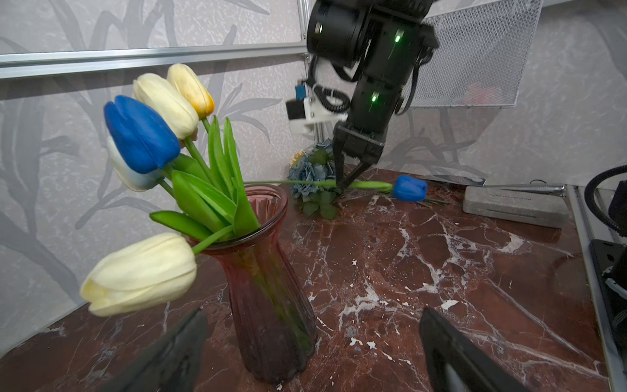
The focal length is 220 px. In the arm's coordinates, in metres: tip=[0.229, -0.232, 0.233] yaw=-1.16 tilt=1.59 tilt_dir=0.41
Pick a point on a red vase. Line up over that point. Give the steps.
Red vase: at (273, 312)
Going straight down, the gripper lands: below the picture
Offset right in the picture ≈ -0.059 m
Offset up in the picture ≈ 0.094 m
Picture right, in the arm's axes = (cos(yaw), sin(yaw)) = (cos(-1.16), sin(-1.16)) = (0.399, -0.917)
Picture up, in the arm's axes = (-sin(yaw), cos(yaw)) = (0.917, 0.399)
Move = offset right × picture right + offset up × picture up = -0.059 × (0.399, -0.917) + 0.094 × (0.917, 0.399) = (0.063, 0.092) m
Target = tip + move = (0.229, -0.232) + (0.063, 0.092) = (0.292, -0.140) m
Length of the move = √(0.063² + 0.092²) = 0.112 m
Lined up before moving (within 0.02 m)? 0.112 ≥ 0.02, so no
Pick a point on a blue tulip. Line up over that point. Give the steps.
Blue tulip: at (147, 142)
Going straight down, the gripper lands: below the picture
Offset right in the picture ≈ -0.086 m
Offset up in the picture ≈ 0.064 m
Picture right, in the arm's axes = (cos(yaw), sin(yaw)) = (cos(-1.16), sin(-1.16)) = (0.399, -0.917)
Picture up, in the arm's axes = (-sin(yaw), cos(yaw)) = (0.917, 0.399)
Move = offset right × picture right + offset up × picture up = -0.086 × (0.399, -0.917) + 0.064 × (0.917, 0.399) = (0.024, 0.104) m
Target = tip + move = (0.229, -0.232) + (0.024, 0.104) = (0.253, -0.128) m
Length of the move = √(0.024² + 0.104²) = 0.107 m
Lined up before moving (within 0.02 m)? 0.107 ≥ 0.02, so no
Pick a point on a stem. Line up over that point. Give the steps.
Stem: at (216, 236)
Going straight down, the gripper lands: below the picture
Offset right in the picture ≈ -0.068 m
Offset up in the picture ≈ 0.066 m
Picture right, in the arm's axes = (cos(yaw), sin(yaw)) = (cos(-1.16), sin(-1.16)) = (0.399, -0.917)
Picture up, in the arm's axes = (-sin(yaw), cos(yaw)) = (0.917, 0.399)
Move = offset right × picture right + offset up × picture up = -0.068 × (0.399, -0.917) + 0.066 × (0.917, 0.399) = (0.033, 0.089) m
Target = tip + move = (0.229, -0.232) + (0.033, 0.089) = (0.262, -0.143) m
Length of the move = √(0.033² + 0.089²) = 0.095 m
Lined up before moving (within 0.02 m)? 0.095 ≥ 0.02, so no
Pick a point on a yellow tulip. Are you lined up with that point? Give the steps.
Yellow tulip: at (184, 79)
Going straight down, the gripper lands: below the picture
Offset right in the picture ≈ -0.089 m
Offset up in the picture ≈ 0.135 m
Picture right, in the arm's axes = (cos(yaw), sin(yaw)) = (cos(-1.16), sin(-1.16)) = (0.399, -0.917)
Picture up, in the arm's axes = (-sin(yaw), cos(yaw)) = (0.917, 0.399)
Move = offset right × picture right + offset up × picture up = -0.089 × (0.399, -0.917) + 0.135 × (0.917, 0.399) = (0.088, 0.135) m
Target = tip + move = (0.229, -0.232) + (0.088, 0.135) = (0.317, -0.097) m
Length of the move = √(0.088² + 0.135²) = 0.161 m
Lined up (within 0.02 m)? 0.161 ≥ 0.02, so no
